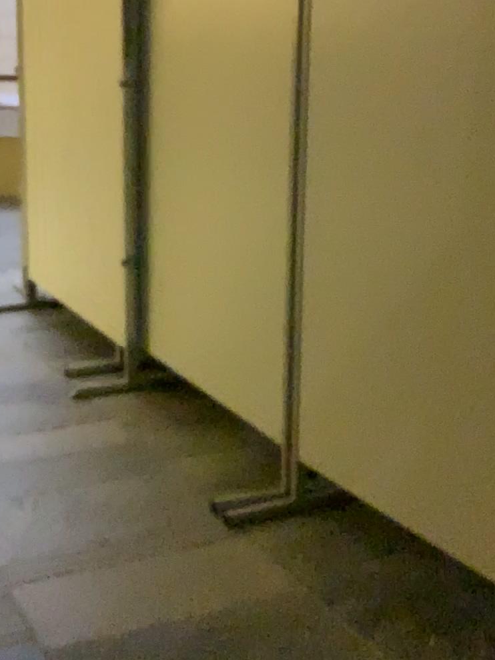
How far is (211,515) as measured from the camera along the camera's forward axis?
275cm

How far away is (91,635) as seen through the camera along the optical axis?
7.21ft

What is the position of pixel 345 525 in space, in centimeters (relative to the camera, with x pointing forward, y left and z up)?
(272, -24, -48)

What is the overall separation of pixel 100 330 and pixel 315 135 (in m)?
1.62

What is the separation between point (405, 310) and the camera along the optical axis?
2.33 meters

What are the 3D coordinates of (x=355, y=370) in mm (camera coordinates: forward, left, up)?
(2525, -249, -92)

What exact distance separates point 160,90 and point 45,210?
1.22 metres

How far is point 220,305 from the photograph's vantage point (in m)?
3.12

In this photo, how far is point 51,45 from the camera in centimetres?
406

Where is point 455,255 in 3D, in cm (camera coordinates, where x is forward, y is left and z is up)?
(216, -41, 15)

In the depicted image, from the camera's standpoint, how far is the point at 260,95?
109 inches

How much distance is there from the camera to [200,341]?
129 inches

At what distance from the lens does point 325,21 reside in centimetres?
244

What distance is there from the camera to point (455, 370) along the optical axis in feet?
7.24
